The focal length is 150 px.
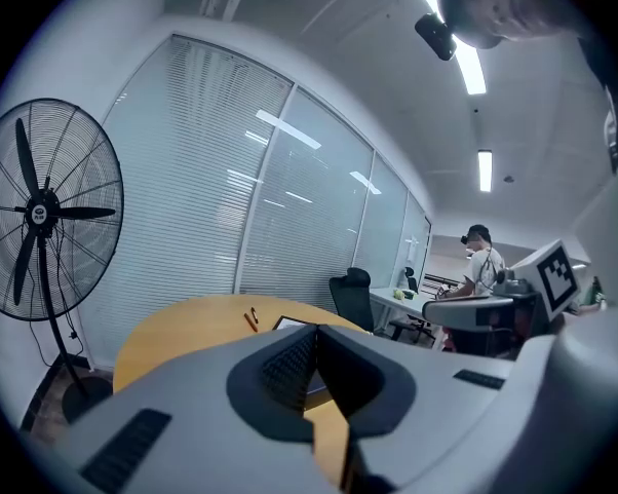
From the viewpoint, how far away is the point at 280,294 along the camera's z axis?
1.15 m

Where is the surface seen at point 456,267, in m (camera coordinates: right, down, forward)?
(3.926, 0.524, 3.148)

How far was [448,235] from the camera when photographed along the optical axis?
3.20 metres

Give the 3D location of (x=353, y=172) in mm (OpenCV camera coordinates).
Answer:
(440, -751, 1426)

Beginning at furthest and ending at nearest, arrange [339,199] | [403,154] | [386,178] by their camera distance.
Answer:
[403,154] → [386,178] → [339,199]

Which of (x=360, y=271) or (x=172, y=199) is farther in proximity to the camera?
(x=360, y=271)

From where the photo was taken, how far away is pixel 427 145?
2054mm

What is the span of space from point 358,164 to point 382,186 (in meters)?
0.51

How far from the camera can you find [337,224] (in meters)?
1.39

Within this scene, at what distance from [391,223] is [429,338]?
2231 mm

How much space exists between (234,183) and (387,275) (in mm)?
2261

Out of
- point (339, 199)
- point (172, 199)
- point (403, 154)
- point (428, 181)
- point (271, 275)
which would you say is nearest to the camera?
point (172, 199)

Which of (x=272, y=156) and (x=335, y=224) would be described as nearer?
(x=272, y=156)

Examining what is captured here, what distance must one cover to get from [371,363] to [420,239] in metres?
3.84

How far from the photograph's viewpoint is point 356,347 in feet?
0.24

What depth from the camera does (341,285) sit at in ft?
4.27

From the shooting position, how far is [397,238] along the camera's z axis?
2.21m

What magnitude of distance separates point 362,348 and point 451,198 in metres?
4.88

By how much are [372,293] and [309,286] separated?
2.689 feet

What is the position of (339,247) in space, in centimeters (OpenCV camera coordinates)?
(28.8, -0.1, 145.1)

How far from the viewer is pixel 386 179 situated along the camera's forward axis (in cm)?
180.6

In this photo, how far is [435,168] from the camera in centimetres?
246.1
